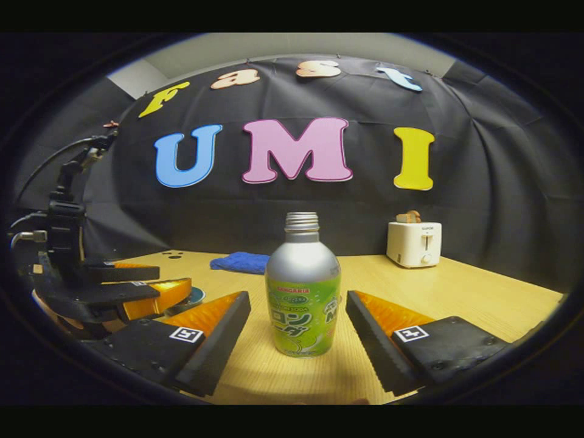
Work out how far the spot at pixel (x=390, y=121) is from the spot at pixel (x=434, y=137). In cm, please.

roughly 19.4 cm

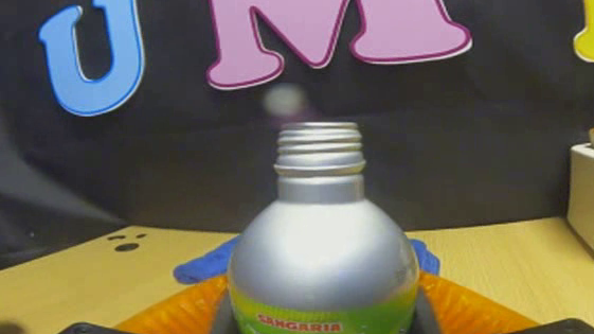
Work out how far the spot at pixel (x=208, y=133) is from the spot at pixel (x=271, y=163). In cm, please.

roughly 11.3 cm

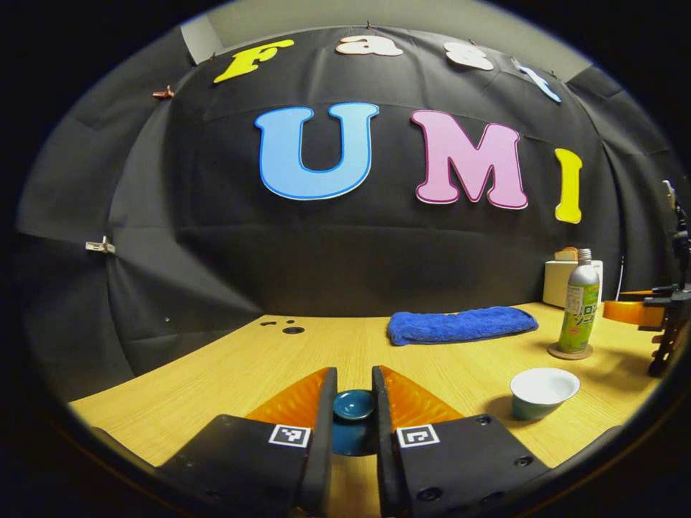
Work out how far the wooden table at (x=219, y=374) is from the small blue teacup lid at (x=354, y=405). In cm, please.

roughly 27.3 cm

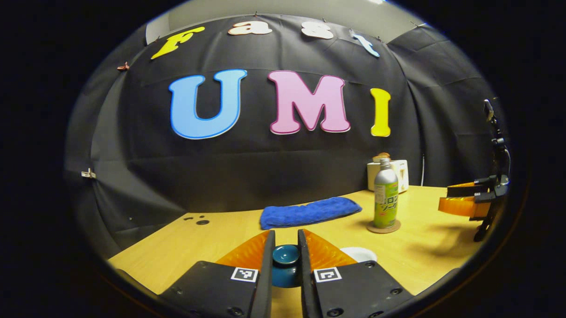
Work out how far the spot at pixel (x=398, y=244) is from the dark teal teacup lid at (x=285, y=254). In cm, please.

roughly 26.8 cm

